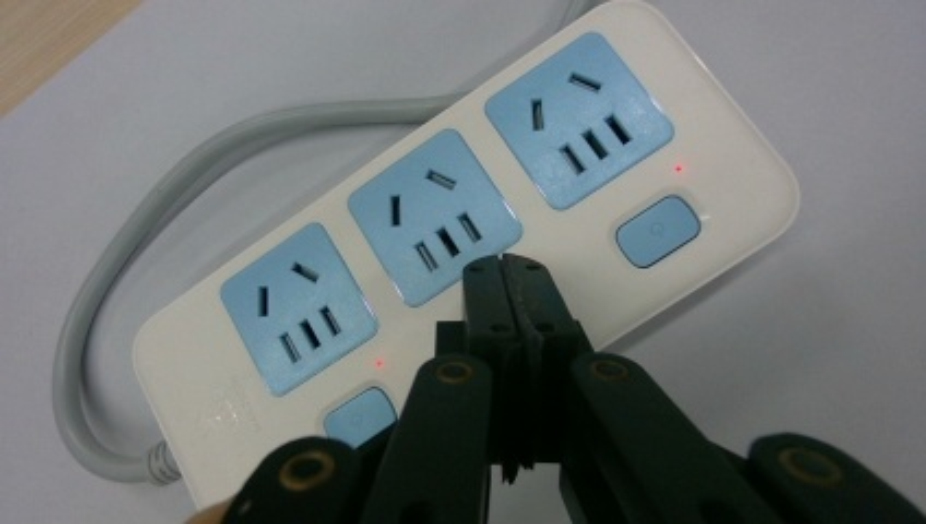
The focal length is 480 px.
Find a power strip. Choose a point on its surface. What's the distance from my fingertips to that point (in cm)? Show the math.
Where the fingertips would meet: pixel (503, 293), depth ≈ 11.4 cm
Power strip: pixel (599, 169), depth ≈ 11.2 cm
Ahead = object depth − fingertip depth = 11.2 − 11.4 = -0.2 cm
Right of the fingertips ≈ 2.3 cm
Down from the fingertips ≈ -3.0 cm
Distance = √(ahead² + right² + down²) = √((-0.2)² + 2.3² + (-3.0)²) = 3.8 cm
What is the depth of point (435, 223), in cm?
11.8
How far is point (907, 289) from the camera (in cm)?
12.6
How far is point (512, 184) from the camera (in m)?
0.115
